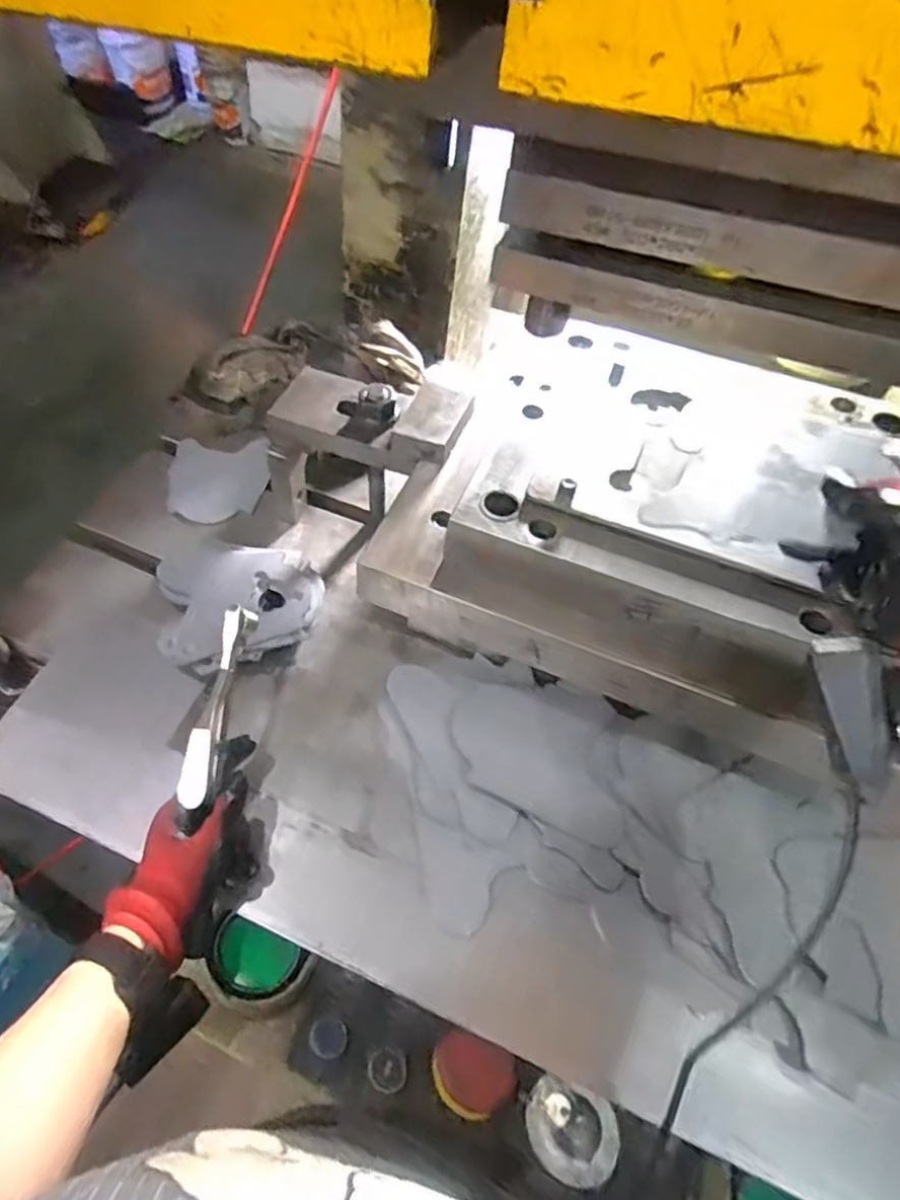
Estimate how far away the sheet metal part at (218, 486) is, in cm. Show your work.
Edge pixels: (167, 480), (270, 480)
Real span ≈ 11.9 cm
Span in the image = 270 - 167 = 103 px
Focal length ≈ 690 px
Distance = focal length * real span / span in the image = 690 * 11.9 / 103 = 79.7 cm
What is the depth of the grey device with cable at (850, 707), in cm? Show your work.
Edge pixels: (837, 637), (873, 793)
Real span ≈ 8.3 cm
Span in the image = sqrt((873 - 837)^2 + (793 - 637)^2) = 160 px
Distance = focal length * real span / span in the image = 690 * 8.3 / 160 = 35.8 cm
